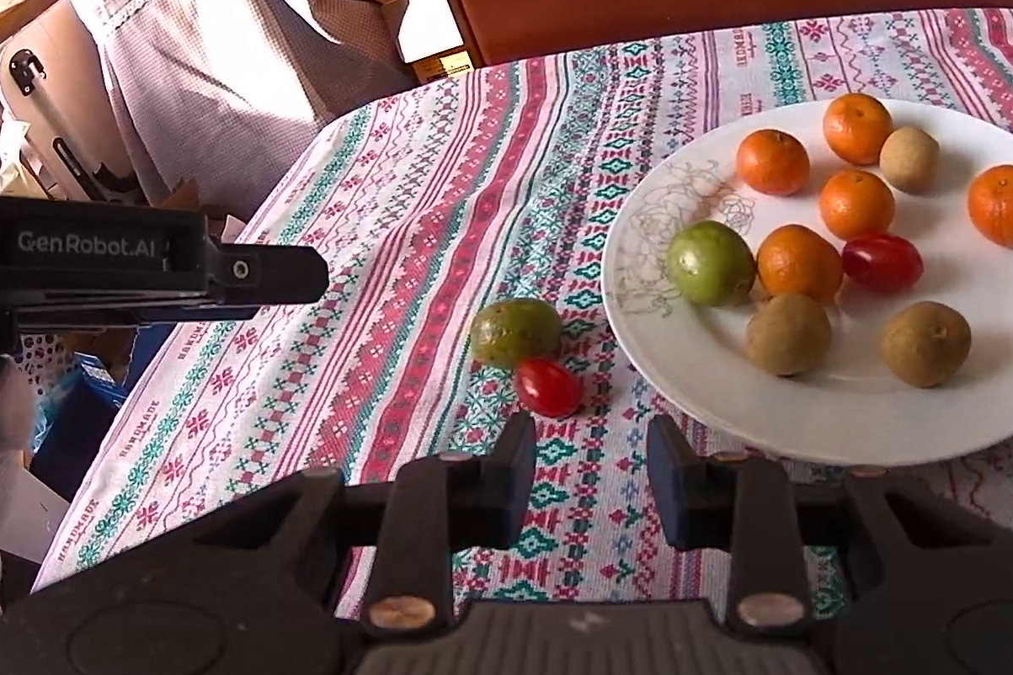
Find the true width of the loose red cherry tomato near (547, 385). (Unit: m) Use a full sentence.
To grasp the loose red cherry tomato near (547, 385), the gripper must open about 0.024 metres.

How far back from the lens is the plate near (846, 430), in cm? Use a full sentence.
The distance from the camera to the plate near (846, 430) is 16.8 centimetres.

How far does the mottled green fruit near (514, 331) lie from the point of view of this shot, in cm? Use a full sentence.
From the lens, the mottled green fruit near (514, 331) is about 22.7 centimetres away.

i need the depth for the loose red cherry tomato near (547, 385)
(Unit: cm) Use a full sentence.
The loose red cherry tomato near (547, 385) appears at a camera distance of 21.3 centimetres.

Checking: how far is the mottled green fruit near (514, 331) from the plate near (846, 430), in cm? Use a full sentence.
The direct distance between the mottled green fruit near (514, 331) and the plate near (846, 430) works out to 12.0 centimetres.

